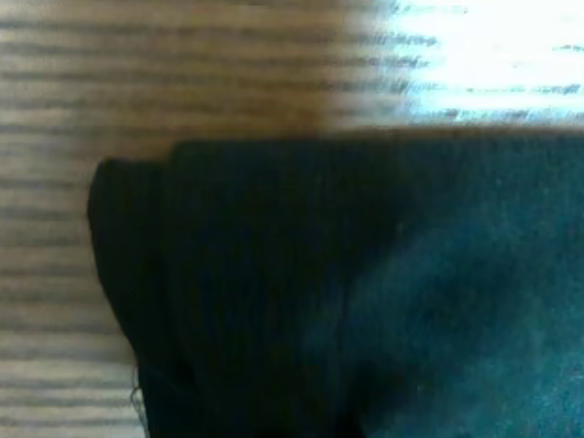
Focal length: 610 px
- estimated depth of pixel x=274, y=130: 8.4 centimetres
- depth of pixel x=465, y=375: 9.5 centimetres
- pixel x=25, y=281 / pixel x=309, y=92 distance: 5.1 centimetres
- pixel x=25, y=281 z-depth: 9.2 centimetres
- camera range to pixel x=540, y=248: 8.8 centimetres
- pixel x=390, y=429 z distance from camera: 9.8 centimetres
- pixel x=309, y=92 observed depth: 8.3 centimetres
